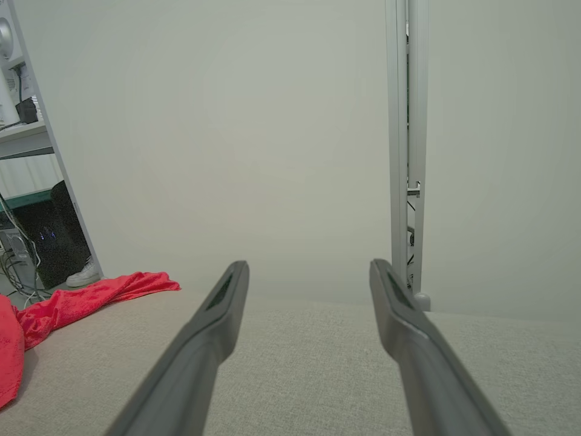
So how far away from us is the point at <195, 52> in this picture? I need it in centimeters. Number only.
65.2
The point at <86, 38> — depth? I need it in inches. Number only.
28.8
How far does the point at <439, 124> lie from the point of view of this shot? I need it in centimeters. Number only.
54.1
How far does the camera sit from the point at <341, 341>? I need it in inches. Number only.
13.8
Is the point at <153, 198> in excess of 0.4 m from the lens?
yep
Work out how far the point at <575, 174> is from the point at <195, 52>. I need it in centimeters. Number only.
76.8
